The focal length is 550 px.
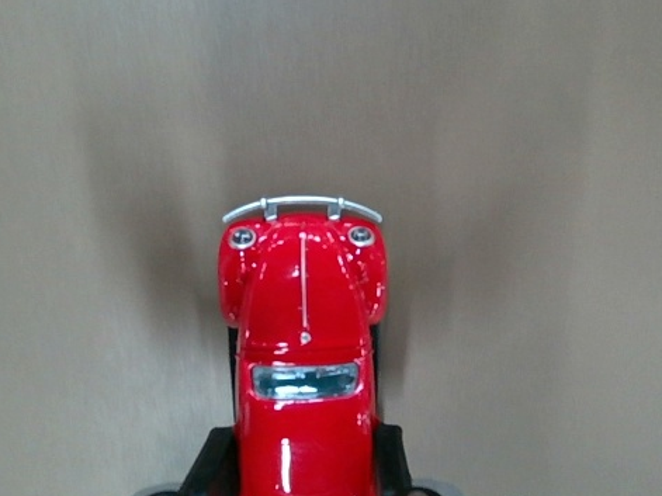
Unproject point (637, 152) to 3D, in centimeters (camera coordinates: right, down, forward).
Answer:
(9.3, -2.9, 16.3)

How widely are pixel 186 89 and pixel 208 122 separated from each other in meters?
0.011

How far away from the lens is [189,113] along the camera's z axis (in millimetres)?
150

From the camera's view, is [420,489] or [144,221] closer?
[420,489]

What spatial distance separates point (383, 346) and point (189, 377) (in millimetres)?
61

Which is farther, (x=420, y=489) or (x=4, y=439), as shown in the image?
(x=4, y=439)

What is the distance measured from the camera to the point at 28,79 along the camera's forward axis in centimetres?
14.4

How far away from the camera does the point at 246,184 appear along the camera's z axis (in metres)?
0.156

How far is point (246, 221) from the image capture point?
0.465ft

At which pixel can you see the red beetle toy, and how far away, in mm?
(304,371), 133 mm

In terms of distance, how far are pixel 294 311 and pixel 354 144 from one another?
0.053 metres

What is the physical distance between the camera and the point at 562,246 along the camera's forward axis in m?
0.169

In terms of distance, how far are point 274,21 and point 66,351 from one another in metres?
0.113

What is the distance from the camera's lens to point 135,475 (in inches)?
6.90

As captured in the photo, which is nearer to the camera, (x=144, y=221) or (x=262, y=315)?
(x=262, y=315)

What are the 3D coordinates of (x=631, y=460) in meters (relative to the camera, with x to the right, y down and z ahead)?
(0.107, 0.076, 0.191)

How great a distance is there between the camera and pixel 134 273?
159 mm

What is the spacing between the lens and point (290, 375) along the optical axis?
13.3 cm
